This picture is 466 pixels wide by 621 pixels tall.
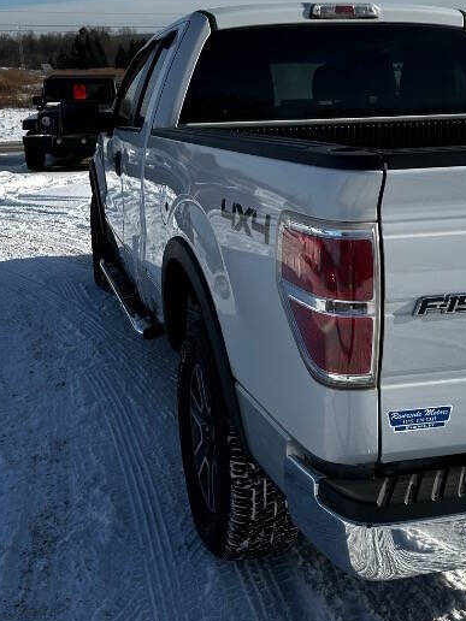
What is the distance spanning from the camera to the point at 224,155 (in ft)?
9.79

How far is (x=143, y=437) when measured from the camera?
4576 mm

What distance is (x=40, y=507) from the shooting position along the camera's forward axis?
3.92m

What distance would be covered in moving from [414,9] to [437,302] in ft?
9.95

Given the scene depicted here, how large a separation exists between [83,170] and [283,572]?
14.1 meters

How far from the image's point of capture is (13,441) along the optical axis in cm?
461

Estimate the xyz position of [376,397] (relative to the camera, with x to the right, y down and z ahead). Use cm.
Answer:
(36, 22, 221)

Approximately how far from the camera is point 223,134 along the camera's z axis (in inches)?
131

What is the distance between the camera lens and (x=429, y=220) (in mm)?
2079

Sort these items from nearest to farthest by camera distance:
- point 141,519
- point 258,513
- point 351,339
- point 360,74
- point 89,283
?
point 351,339, point 258,513, point 141,519, point 360,74, point 89,283

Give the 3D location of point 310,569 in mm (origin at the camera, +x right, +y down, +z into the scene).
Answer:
(296, 992, 3406)

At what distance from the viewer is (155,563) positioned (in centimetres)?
347

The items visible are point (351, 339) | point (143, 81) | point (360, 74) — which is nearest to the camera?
point (351, 339)

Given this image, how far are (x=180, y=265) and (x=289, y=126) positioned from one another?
3.88ft

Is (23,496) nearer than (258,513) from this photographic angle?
No

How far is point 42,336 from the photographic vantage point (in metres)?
6.33

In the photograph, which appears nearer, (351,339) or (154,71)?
(351,339)

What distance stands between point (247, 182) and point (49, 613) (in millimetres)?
1714

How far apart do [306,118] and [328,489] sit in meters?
2.66

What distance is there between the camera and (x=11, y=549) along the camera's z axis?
3.60 metres

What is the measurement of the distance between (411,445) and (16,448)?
2.76m

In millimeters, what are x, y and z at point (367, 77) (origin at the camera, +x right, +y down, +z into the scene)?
(721, -1246, 4536)

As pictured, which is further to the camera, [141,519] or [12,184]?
[12,184]
